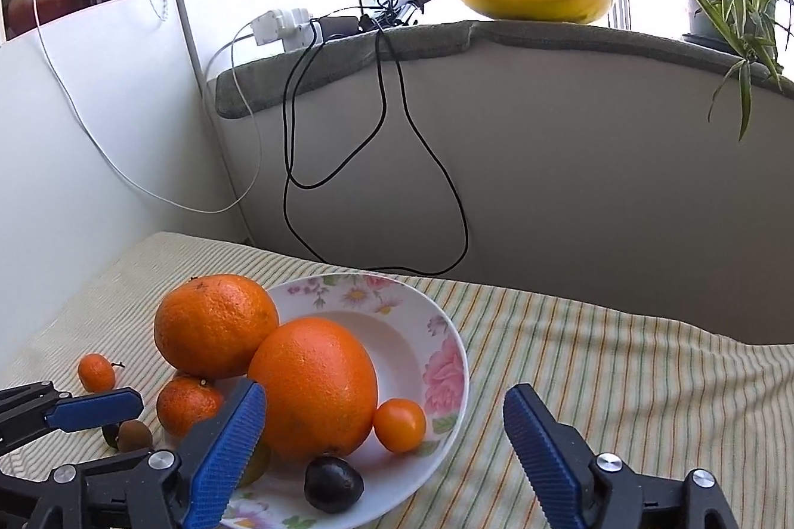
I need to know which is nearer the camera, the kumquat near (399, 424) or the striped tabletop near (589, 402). The kumquat
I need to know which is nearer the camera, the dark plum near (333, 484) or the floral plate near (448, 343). The dark plum
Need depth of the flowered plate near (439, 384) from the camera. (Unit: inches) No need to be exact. 7 in
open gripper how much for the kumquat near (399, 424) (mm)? 23 mm
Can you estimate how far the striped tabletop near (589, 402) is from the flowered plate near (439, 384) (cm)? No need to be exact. 9 cm
